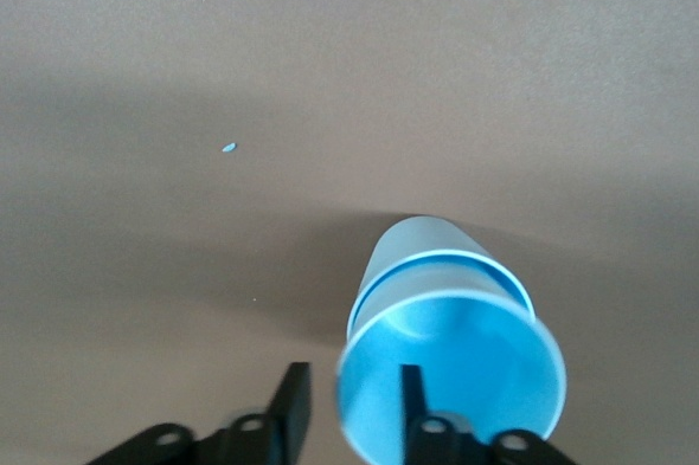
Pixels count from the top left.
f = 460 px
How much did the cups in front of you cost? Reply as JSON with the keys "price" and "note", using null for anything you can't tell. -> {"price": null, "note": "The price can't be told from the photo."}
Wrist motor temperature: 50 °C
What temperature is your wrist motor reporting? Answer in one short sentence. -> My wrist motor is reporting 50 °C.
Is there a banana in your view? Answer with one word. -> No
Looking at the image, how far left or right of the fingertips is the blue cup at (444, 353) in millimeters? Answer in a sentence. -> The horizontal offset in the image from the tool tip to the blue cup at (444, 353) is 41 millimeters right.
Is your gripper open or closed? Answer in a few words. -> It is open.
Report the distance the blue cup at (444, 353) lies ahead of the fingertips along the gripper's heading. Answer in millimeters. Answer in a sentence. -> Looking down the gripper's axis, the fingertips are behind the blue cup at (444, 353) by 66 millimeters.
